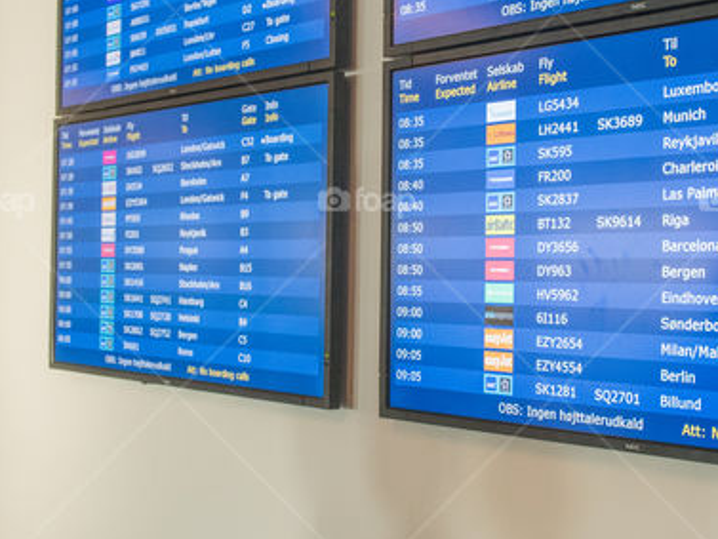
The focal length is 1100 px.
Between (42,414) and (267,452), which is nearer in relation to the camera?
(267,452)

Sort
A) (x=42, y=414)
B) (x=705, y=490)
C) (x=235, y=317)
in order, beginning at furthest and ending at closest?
(x=42, y=414) > (x=235, y=317) > (x=705, y=490)

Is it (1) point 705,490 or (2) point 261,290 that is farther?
(2) point 261,290

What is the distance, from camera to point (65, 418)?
301 centimetres

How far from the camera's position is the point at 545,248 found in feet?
6.03

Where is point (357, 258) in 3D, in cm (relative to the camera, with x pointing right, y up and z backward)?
(0, 2, -221)

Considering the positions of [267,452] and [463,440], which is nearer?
[463,440]

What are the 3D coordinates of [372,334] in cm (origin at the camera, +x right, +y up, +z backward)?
(3, -13, -218)

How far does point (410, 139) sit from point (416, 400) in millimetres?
485

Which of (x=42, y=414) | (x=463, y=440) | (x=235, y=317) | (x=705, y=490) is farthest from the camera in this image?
(x=42, y=414)

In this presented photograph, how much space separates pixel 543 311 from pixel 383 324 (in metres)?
0.37

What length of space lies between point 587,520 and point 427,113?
766 millimetres

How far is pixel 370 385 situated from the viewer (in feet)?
7.15

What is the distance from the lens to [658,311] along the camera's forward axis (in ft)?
5.55

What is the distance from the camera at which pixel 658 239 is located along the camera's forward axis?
169 centimetres

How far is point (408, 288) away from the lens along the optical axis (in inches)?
80.7

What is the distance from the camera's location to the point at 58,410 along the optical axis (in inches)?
120

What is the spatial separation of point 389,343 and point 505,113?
49 cm

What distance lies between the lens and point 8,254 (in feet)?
10.6

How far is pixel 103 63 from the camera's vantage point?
9.17 feet

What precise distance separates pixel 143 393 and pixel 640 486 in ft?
4.56

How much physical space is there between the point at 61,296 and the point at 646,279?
1748 millimetres

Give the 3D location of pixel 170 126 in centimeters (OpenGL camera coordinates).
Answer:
(-45, 34, -257)
